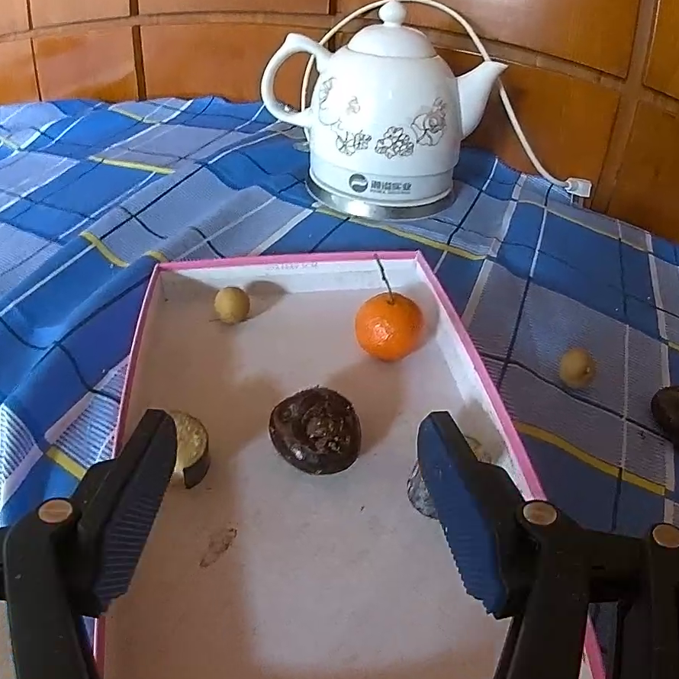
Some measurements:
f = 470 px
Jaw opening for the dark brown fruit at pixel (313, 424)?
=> That'd be about 4.2 centimetres.
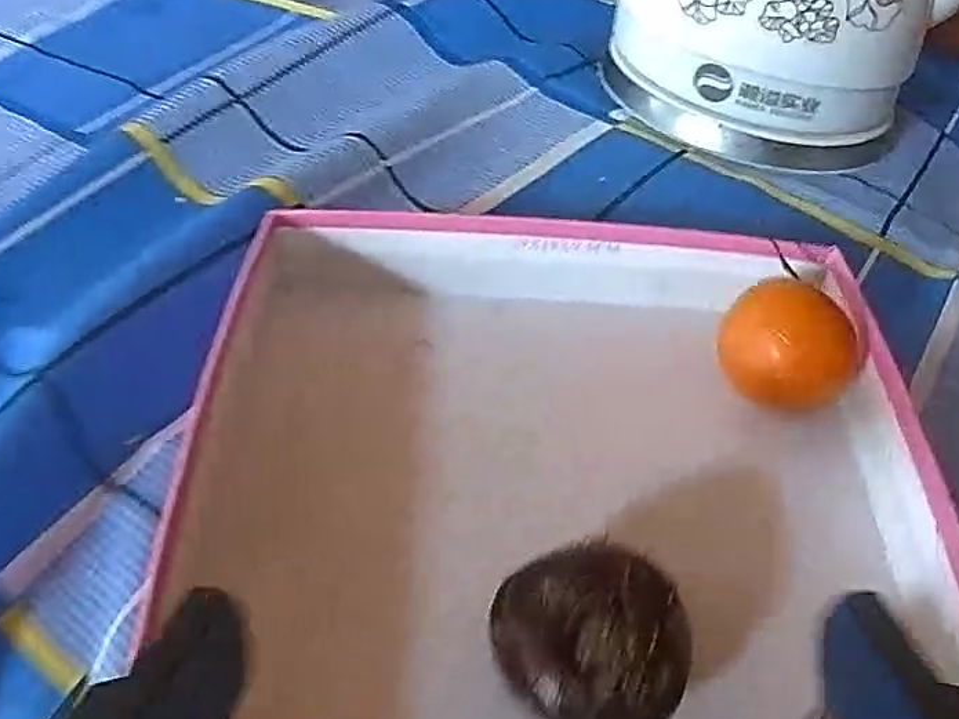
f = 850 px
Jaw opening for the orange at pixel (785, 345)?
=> That'd be about 4.0 centimetres.
